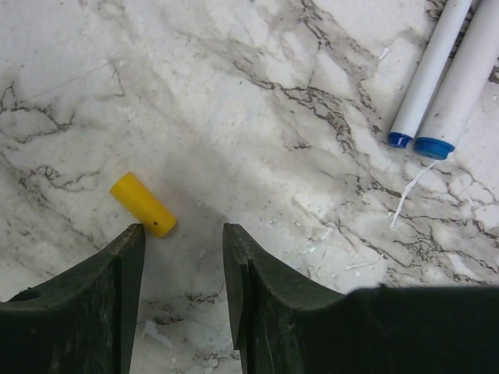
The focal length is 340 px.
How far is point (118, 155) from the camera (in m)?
0.150
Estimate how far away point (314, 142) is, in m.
0.155
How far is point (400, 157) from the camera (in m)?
0.159
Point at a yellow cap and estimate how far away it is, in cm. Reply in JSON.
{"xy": [132, 194], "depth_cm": 14.8}
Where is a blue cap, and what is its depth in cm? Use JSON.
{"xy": [433, 148], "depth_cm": 14.7}
